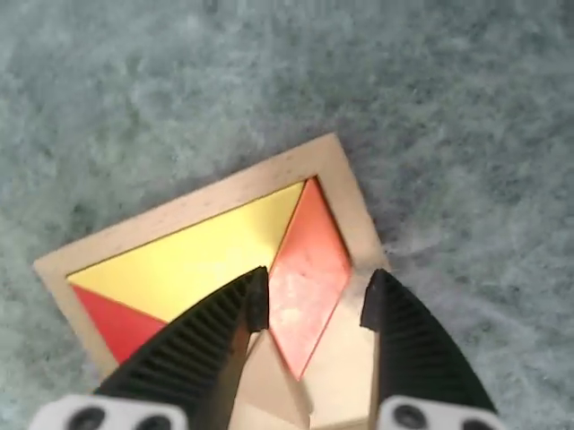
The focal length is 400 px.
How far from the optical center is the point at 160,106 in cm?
13.7

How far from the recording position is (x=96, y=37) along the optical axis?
13.3 cm

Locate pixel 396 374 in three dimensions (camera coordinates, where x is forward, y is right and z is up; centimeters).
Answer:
(8.6, 2.1, -3.4)

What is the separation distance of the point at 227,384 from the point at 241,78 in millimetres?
91

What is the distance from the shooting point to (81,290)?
5.97 inches

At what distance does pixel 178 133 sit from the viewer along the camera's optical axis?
5.45 inches

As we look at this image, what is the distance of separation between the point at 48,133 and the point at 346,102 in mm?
106

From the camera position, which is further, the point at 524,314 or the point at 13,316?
the point at 13,316

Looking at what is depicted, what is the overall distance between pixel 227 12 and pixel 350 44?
39mm

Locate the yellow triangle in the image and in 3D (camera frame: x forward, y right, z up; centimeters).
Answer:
(193, 260), at (14.2, -3.6, -1.6)

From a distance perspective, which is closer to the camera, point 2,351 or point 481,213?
point 481,213

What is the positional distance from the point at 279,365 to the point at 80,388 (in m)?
0.096

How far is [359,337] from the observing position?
149mm

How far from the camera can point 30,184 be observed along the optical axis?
15.2cm

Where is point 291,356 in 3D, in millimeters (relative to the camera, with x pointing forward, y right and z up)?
(149, -2, -52)

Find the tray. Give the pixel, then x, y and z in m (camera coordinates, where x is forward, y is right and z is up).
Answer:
(225, 184), at (0.133, -0.023, 0.010)

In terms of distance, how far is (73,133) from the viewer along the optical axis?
0.472ft

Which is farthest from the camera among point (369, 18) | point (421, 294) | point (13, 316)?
point (13, 316)

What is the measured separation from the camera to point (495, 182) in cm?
12.8
